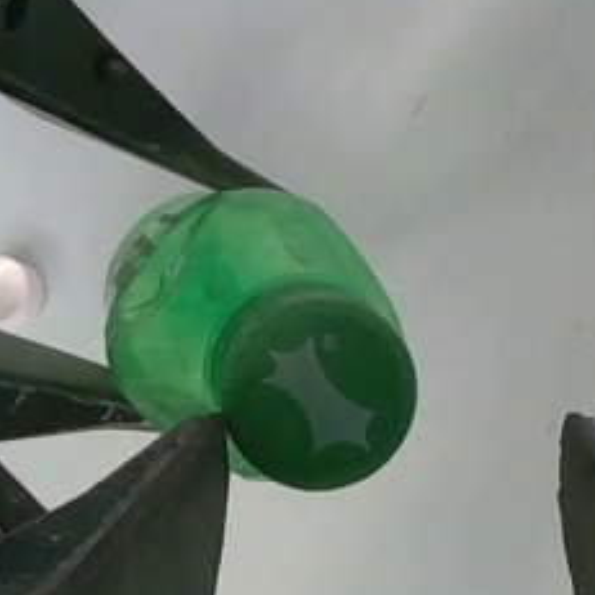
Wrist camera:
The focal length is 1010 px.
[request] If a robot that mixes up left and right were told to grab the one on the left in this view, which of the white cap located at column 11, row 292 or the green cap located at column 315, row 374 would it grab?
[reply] The green cap
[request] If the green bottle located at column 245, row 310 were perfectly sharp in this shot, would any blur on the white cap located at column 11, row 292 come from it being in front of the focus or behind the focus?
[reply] Behind the focus
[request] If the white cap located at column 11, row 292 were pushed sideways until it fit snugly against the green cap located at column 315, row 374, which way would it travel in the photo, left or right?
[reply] Right
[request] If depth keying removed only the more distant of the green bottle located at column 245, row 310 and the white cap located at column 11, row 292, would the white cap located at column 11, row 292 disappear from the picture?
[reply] Yes
